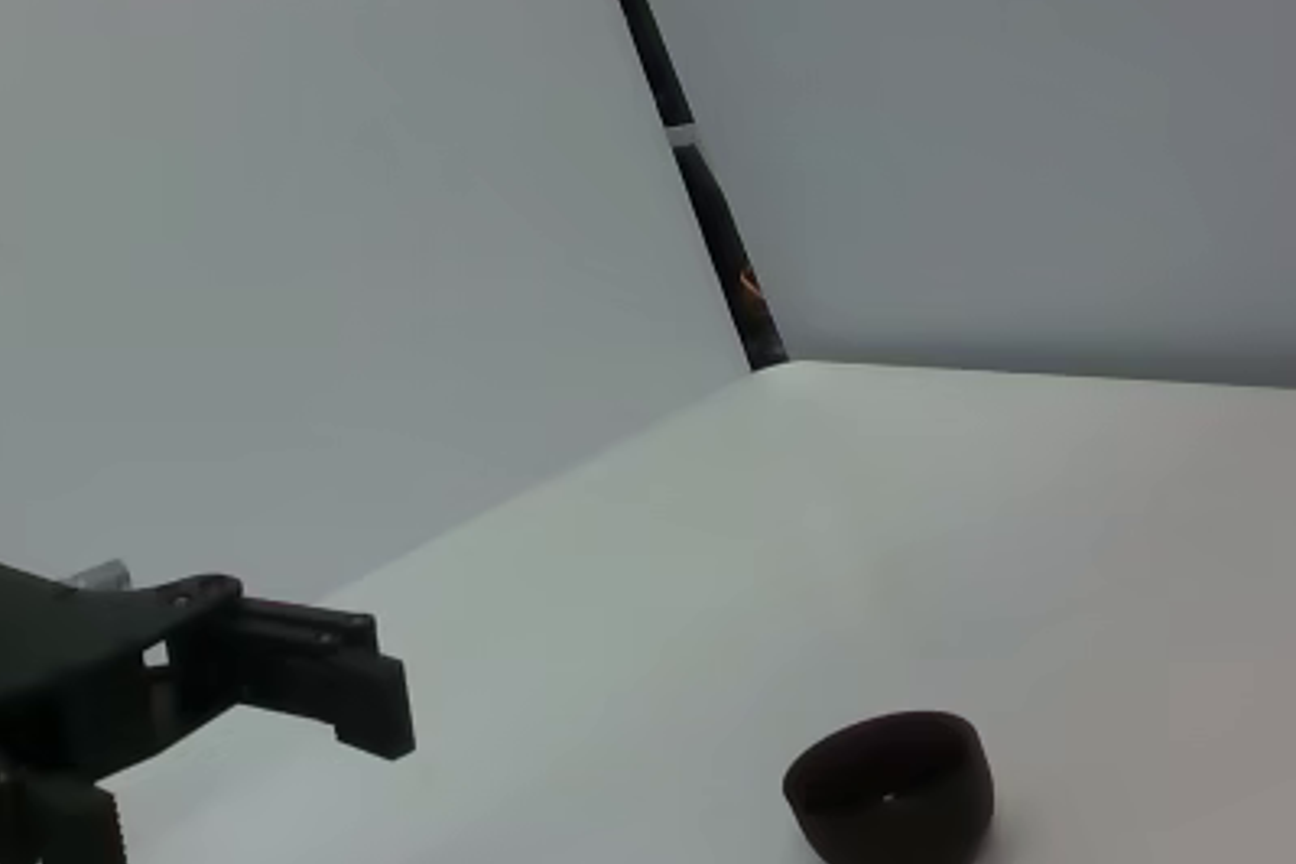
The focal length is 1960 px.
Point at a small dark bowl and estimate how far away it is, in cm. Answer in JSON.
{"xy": [891, 794], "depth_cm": 51.3}
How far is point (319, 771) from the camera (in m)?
0.726
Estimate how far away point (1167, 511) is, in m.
0.658
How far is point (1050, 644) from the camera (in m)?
0.599
